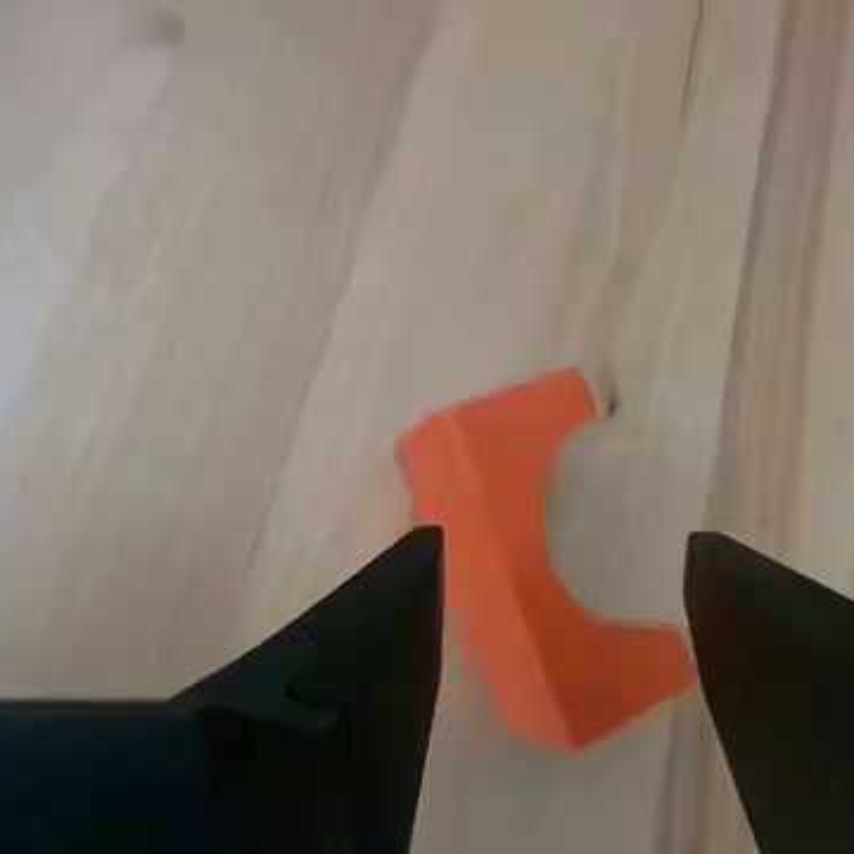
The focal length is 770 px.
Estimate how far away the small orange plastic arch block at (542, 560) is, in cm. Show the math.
Actual size ~ 6.0 cm
Edge pixels: (481, 397), (607, 733)
Size in the image = sqrt((607 - 481)**2 + (733 - 397)**2) = 359 px
Distance = focal length * actual size / size in the image = 770 * 6.0 / 359 = 12.9 cm
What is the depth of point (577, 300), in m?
0.18
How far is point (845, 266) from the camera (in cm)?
21.7
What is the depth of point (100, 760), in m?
0.04
